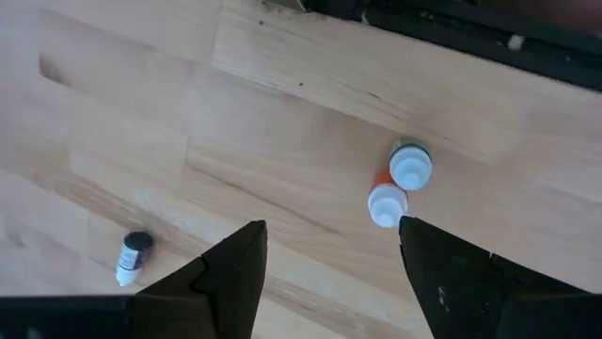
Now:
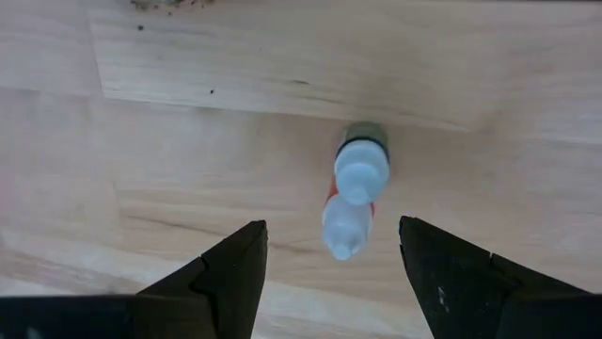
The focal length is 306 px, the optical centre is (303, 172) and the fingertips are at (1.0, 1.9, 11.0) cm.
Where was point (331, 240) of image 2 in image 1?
[376, 213]
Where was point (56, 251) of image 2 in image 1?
[114, 183]
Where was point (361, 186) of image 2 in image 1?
[413, 177]
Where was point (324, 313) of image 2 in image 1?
[333, 290]
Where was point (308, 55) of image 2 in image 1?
[385, 77]
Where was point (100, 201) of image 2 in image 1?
[172, 149]
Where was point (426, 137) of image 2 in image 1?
[457, 160]
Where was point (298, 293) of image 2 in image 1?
[316, 267]
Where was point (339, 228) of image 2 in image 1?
[388, 203]
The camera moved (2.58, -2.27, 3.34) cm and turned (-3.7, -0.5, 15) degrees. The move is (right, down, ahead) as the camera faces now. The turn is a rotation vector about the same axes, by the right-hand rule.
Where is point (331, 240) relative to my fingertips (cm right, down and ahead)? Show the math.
Same point in image 1: (376, 213)
Lens distortion: small
Without the rotation = (376, 213) rotated by (3.7, 0.5, -15) degrees = (384, 173)
Shift in y = 173 - 240 = -67 px
Pixels from centre = 173 - 172 = 1 px
Depth = (focal length · move down - pixels from centre · move ahead) / shift = (306 · (-2.27) - 1 · 3.34) / (-67) = (-694.62 - 3.34) / (-67) = -697.96 / (-67) = 10.4 cm
Right of the camera = (x - centre x) · depth / focal length = (331 - 303) · 10.4 / 306 = 1.0 cm
Down from the camera = (y - centre y) · depth / focal length = (240 - 172) · 10.4 / 306 = 2.3 cm
Offset = (right, down, depth) - fingertips = (1.0, 2.3, 10.4) - (1.0, 1.9, 11.0) = (0.0, 0.4, -0.6) cm
If I closed now, would that point be between the fingertips? yes
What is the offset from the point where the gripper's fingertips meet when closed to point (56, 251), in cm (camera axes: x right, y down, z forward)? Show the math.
Same point in image 1: (114, 183)
Lens distortion: small
Without the rotation = (114, 183) rotated by (3.7, 0.5, -15) degrees = (125, 211)
Shift in x = 125 - 56 = 69 px
Pixels from centre = 125 - 303 = -178 px
Depth = (focal length · move right - pixels from centre · move ahead) / shift = (306 · 2.58 - (-178) · 3.34) / 69 = (789.48 - (-594.52)) / 69 = 1384 / 69 = 20.1 cm
Right of the camera ≈ -16.4 cm
Down from the camera ≈ 5.2 cm
Offset = (right, down, depth) - fingertips = (-16.4, 5.2, 20.1) - (1.0, 1.9, 11.0) = (-17.4, 3.3, 9.1) cm
If I closed now, would that point be between the fingertips? no
